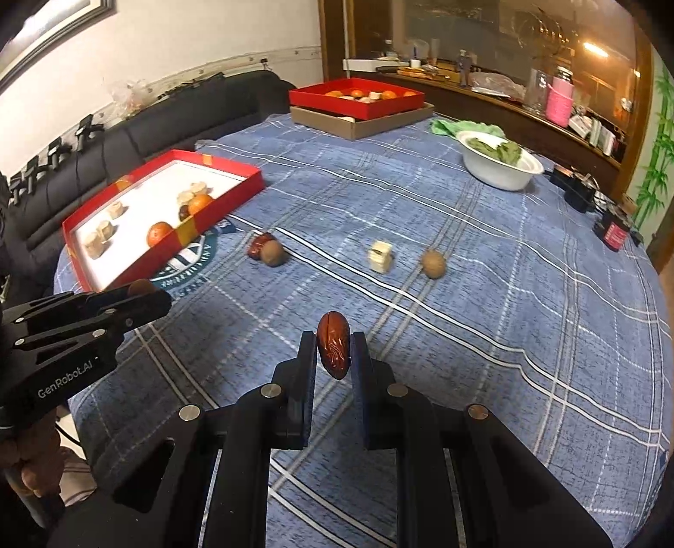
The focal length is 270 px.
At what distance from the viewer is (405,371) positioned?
0.542 ft

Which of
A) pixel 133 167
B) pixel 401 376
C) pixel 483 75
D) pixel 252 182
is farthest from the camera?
pixel 133 167

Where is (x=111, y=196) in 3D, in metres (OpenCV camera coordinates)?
(-0.397, -0.140, 0.326)

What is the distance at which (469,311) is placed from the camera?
195 mm

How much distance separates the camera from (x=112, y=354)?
0.266ft

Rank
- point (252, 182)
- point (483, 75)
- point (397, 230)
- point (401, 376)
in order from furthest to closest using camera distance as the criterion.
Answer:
point (483, 75)
point (252, 182)
point (397, 230)
point (401, 376)

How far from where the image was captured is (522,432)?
123mm

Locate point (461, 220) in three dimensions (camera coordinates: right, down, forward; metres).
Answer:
(0.143, -0.062, 0.276)

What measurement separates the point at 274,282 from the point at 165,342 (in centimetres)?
10.9

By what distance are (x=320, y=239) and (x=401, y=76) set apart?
3.045 ft

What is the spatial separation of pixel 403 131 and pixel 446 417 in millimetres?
555

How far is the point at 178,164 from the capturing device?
16.24 inches

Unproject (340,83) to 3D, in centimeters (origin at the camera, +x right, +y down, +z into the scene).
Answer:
(1.2, -52.6, 59.6)

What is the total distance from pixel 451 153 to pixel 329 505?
0.510 metres

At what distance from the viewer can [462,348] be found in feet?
0.567

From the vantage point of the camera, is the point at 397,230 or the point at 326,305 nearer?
the point at 326,305

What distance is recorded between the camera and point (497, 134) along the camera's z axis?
1.535 feet

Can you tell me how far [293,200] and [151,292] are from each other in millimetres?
207

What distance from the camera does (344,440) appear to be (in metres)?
0.134

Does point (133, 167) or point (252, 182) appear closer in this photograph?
point (252, 182)

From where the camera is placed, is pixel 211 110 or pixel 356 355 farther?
pixel 211 110

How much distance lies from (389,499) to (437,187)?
340 millimetres

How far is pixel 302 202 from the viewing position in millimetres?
306
